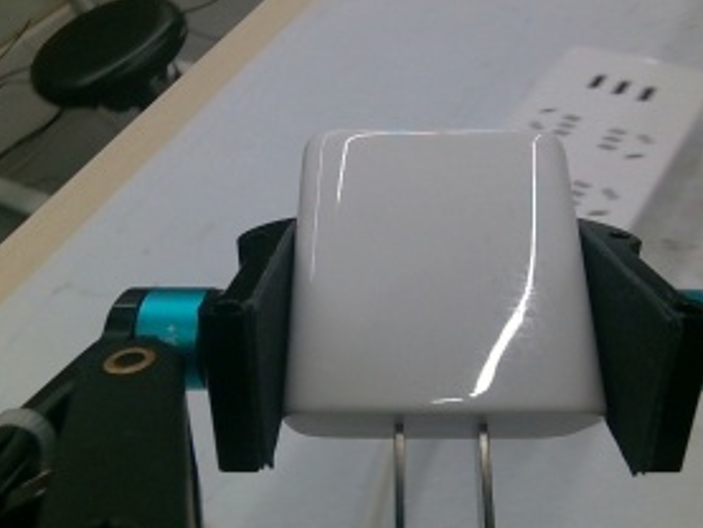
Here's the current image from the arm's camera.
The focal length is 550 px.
> Along the camera's depth axis, how much farther is the point at (97, 194) than the power strip near (612, 130)? [centimetres]
about 13.5 centimeters
> What's the 3D distance the power strip near (612, 130) to the charger near (435, 288)? [centimetres]
about 23.4 centimeters
> Tell me the distance from the viewpoint to the charger near (435, 288). [centimetres]
about 9.1 centimeters
> How far is the point at (69, 153) from where the picture was taken? [centimetres]
about 173.1 centimeters
> How far is the point at (628, 285) from me, looking through this camera? [centimetres]
about 8.1 centimeters
> Depth of the point at (455, 285) from the viewer? [centimetres]
about 9.1 centimeters
